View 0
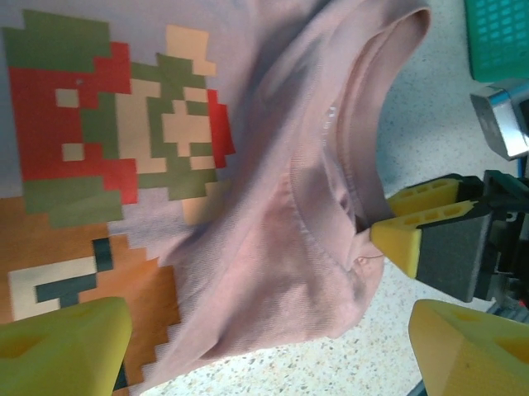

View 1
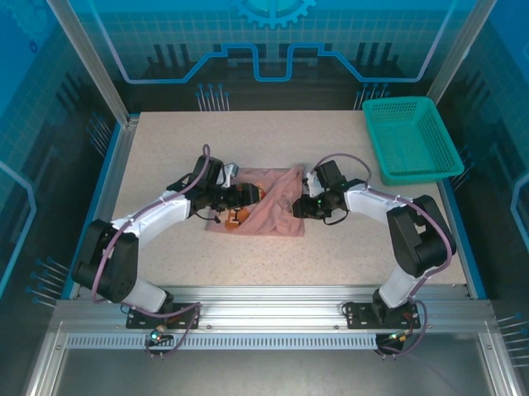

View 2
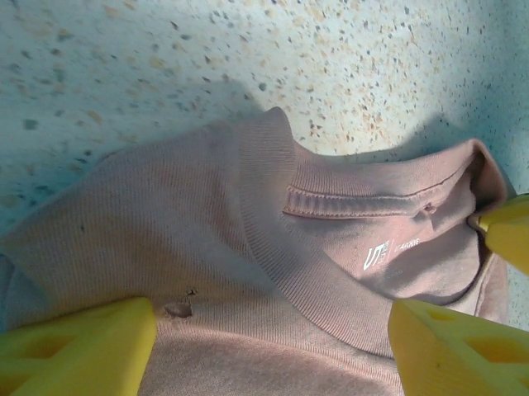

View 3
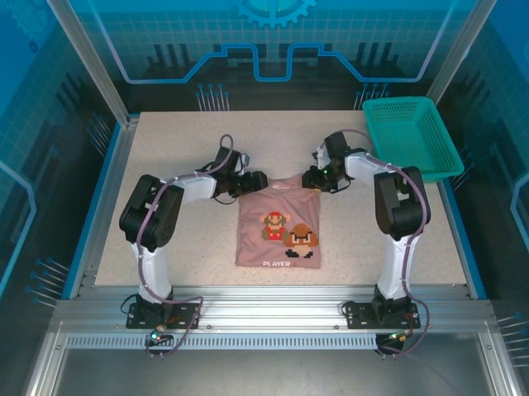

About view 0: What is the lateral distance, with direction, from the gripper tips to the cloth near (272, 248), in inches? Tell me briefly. About 0.1 in right, I think.
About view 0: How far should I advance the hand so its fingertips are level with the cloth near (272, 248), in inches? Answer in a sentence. That'd be 3.5 in.
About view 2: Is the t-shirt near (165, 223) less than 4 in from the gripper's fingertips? yes
